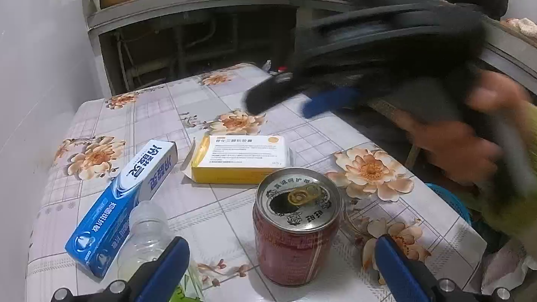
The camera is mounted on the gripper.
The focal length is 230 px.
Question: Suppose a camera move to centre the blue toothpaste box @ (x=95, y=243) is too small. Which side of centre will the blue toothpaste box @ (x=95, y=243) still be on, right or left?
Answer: Left

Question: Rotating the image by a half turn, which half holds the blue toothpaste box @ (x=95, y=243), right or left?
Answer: Right

